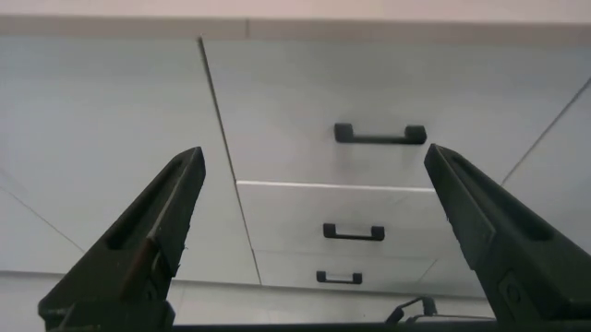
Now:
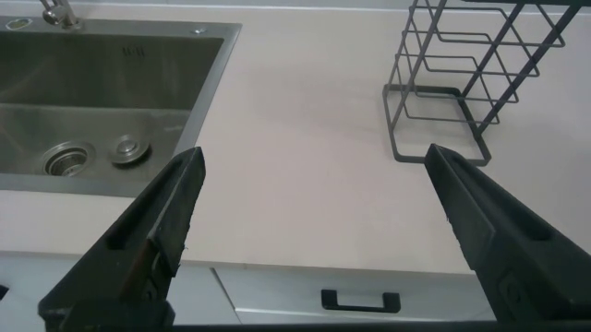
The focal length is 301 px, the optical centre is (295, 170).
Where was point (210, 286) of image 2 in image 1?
[204, 108]
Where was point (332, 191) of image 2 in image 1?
out of view
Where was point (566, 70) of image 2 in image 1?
out of view
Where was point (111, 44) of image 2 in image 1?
out of view
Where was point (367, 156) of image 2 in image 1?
out of view
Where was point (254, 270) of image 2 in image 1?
[258, 27]
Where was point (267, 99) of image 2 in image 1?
out of view
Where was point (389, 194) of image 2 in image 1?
out of view
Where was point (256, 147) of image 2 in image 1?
out of view
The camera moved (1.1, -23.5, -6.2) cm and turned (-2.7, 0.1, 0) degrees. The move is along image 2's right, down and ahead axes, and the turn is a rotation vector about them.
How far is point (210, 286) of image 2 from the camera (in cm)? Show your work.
In image 1: (204, 108)
Lens distortion: small
Without the rotation = (204, 108) rotated by (2.7, -0.1, 0) degrees = (202, 93)
Shift in y = 93 − 286 = -193 px
Pixels from centre = 93 − 170 = -77 px
Depth = (focal length × move down − pixels from centre × move ahead) / shift = (301 × (-23.5) − (-77) × (-6.2)) / (-193) = (-7073.5 − 477.4) / (-193) = -7550.9 / (-193) = 39.1 cm
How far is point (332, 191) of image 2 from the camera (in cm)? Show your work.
In image 1: out of view, so can't triangulate
Estimated depth ≈ 35.4 cm
